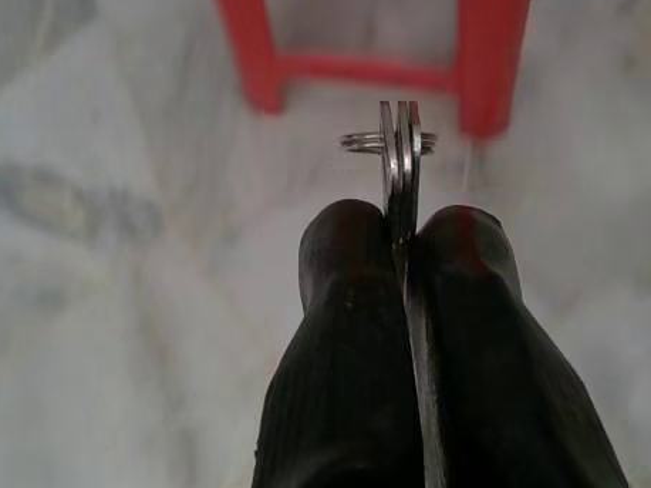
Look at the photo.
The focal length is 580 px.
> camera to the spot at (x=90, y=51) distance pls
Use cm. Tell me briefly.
I'd estimate 83.0 cm.
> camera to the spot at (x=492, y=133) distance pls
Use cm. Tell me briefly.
I'd estimate 70.2 cm.
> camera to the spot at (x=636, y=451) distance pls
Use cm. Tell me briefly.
I'd estimate 62.4 cm.
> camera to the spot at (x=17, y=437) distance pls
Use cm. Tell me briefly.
I'd estimate 72.7 cm.
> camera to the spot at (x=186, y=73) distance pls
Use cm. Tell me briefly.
I'd estimate 79.7 cm.
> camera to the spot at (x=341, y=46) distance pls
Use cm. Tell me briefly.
I'd estimate 78.8 cm.
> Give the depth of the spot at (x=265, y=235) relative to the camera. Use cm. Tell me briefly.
Close to 72.6 cm.
